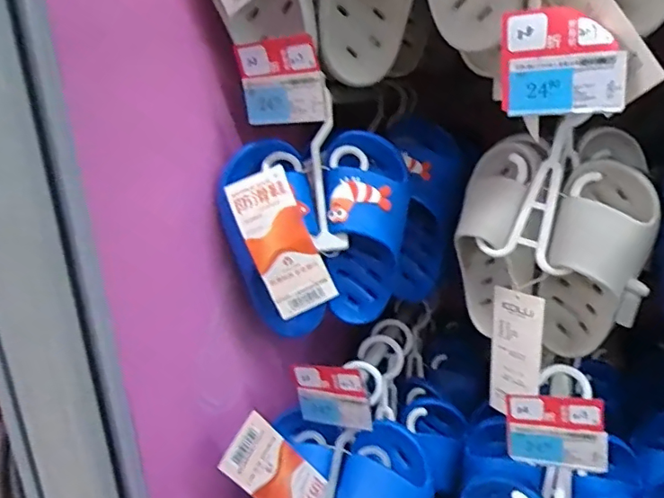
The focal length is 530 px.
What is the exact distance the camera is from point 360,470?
564 mm

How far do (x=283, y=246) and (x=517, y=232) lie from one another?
8.95 inches

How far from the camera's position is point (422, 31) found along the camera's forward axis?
58.0 centimetres

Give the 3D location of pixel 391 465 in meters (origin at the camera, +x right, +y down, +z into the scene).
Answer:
(0.065, 0.233, 0.571)

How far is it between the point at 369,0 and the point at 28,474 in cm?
60.5

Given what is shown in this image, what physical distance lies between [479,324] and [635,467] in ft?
0.800

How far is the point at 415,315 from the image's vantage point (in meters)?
0.814

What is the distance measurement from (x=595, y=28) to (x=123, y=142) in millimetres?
435

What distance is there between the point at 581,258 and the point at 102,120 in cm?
45.9

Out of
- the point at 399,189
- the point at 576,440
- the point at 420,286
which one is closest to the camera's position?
the point at 576,440

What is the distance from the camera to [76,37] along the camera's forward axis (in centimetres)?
37.9

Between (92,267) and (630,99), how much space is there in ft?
1.413

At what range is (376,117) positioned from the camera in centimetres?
64.0

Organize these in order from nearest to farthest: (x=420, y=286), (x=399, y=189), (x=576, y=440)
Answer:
(x=576, y=440) < (x=399, y=189) < (x=420, y=286)

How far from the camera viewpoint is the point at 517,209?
0.512m

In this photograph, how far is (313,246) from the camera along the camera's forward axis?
1.668 ft

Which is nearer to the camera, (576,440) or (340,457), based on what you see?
(576,440)

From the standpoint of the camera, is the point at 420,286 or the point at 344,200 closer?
the point at 344,200

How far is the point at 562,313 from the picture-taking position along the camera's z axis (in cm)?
55.1

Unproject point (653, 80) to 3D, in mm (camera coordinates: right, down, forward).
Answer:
(230, -120, 365)

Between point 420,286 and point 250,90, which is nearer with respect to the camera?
point 250,90

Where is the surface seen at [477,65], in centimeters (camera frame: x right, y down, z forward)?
(14.0, -17.6, 50.2)

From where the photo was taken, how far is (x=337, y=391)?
549 millimetres
